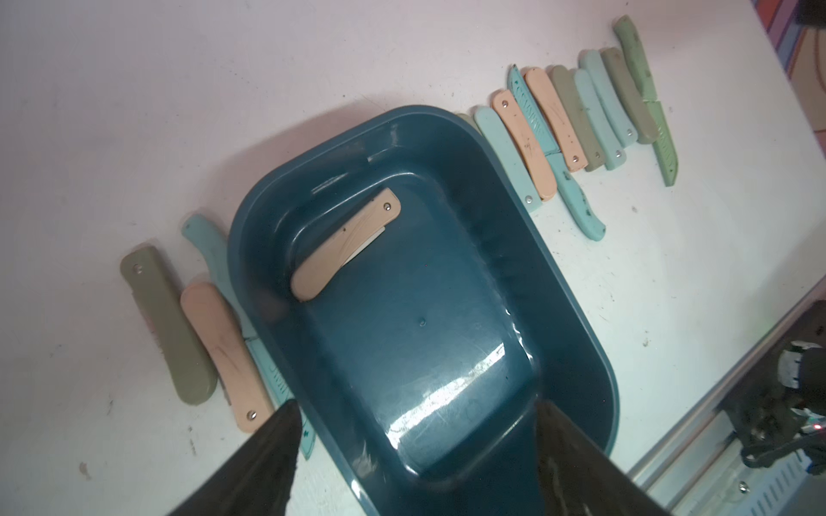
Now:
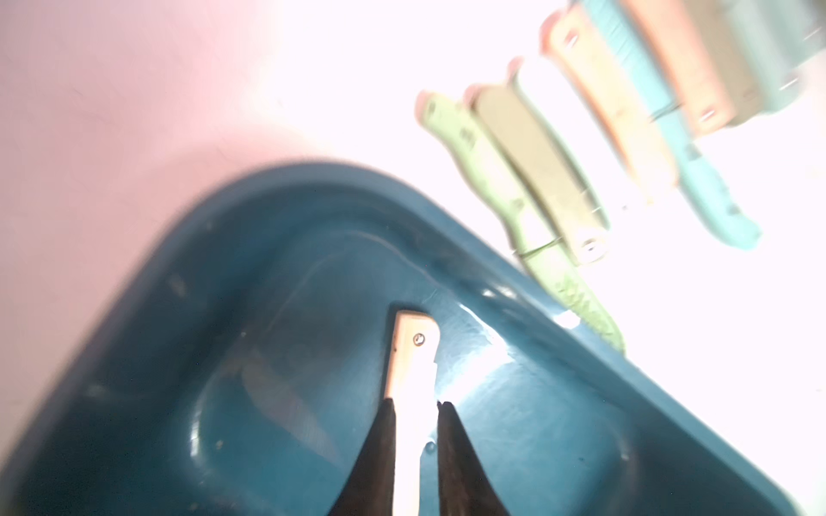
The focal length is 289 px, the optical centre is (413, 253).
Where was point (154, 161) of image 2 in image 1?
[263, 107]
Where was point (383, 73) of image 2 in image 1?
[402, 96]
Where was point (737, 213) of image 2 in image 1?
[592, 214]
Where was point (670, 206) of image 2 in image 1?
[555, 206]
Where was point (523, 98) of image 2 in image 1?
[477, 126]
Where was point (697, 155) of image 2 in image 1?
[569, 178]
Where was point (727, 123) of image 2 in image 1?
[584, 167]
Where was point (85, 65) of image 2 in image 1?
[240, 49]
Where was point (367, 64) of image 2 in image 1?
[395, 89]
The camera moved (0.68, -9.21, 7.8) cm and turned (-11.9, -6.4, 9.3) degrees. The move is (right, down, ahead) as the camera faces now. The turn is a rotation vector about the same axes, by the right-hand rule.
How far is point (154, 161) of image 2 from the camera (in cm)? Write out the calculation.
Match in image 1: (263, 107)
Lens distortion: small, but non-square pixels can throw off triangulation
Depth ≈ 12.8 cm
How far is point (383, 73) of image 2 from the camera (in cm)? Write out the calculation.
Match in image 1: (402, 96)
Lens distortion: small, but non-square pixels can throw off triangulation
Depth ≈ 13.6 cm
